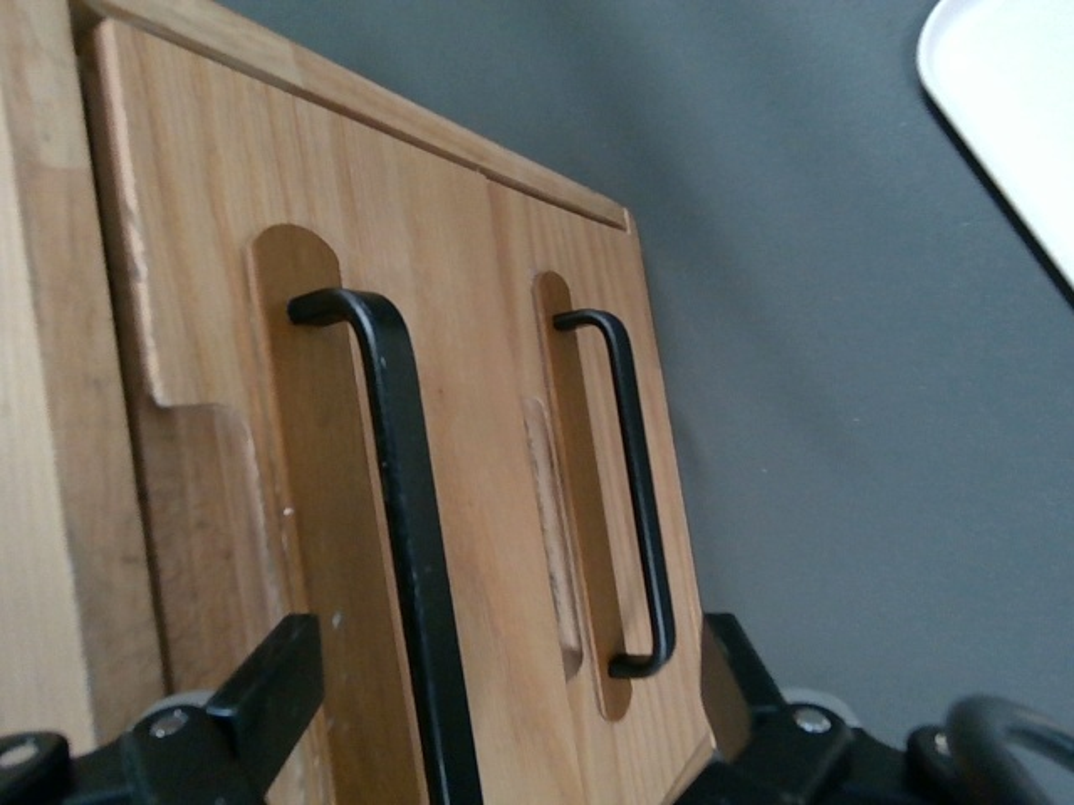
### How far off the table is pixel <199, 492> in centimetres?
~30.7 centimetres

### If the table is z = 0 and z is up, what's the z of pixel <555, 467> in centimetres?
~15.0 centimetres

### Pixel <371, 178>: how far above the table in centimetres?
~23.2 centimetres

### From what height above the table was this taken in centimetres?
~39.5 centimetres

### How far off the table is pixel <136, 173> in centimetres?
~31.1 centimetres

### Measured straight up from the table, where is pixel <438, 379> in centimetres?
~21.7 centimetres

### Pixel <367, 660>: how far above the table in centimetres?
~27.1 centimetres

